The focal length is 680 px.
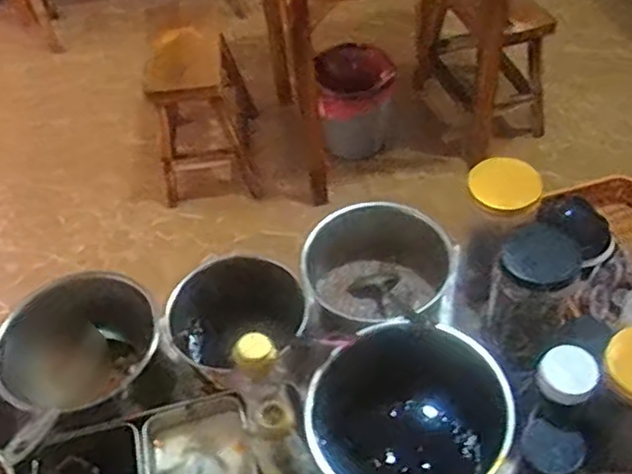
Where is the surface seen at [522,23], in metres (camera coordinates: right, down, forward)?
(0.511, -0.528, 1.671)

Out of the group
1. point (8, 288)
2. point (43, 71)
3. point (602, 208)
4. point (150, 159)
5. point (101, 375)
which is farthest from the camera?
point (43, 71)

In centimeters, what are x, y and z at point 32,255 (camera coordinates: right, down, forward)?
(-73.1, 4.9, 184.5)

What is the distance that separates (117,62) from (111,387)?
188.8 cm

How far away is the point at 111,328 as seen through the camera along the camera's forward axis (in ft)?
2.577

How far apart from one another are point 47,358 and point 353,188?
1.248 m

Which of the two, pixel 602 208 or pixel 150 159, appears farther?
pixel 150 159

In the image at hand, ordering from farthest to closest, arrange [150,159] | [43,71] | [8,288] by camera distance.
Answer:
[43,71] → [150,159] → [8,288]

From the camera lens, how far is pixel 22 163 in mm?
2136

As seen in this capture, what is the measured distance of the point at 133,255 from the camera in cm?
178.2

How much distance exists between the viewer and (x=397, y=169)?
190.2cm

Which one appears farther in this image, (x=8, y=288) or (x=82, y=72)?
(x=82, y=72)

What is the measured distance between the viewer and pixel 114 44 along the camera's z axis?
8.171 ft

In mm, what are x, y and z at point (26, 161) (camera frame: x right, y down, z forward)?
(-860, -223, 2142)

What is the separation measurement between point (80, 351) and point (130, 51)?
6.312ft

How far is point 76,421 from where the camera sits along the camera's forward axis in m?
0.738

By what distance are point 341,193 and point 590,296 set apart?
118.4 centimetres

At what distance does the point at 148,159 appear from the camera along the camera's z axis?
6.846 ft

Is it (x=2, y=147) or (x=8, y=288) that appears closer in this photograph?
(x=8, y=288)

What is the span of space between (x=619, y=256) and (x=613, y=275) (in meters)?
0.036

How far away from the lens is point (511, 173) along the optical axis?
2.447 ft

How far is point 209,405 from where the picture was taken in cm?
75.7

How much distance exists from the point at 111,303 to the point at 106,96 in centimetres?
172.6
